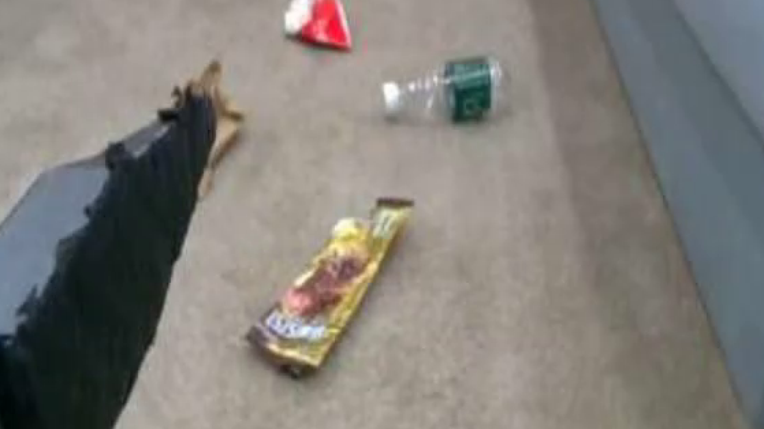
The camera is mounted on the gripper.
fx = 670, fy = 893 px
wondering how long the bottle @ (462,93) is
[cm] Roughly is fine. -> ~17 cm
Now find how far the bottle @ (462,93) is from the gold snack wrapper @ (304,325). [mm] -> ~370 mm
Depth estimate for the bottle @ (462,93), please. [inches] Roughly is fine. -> ~36 in
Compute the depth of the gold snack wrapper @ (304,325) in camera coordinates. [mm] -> ~622 mm
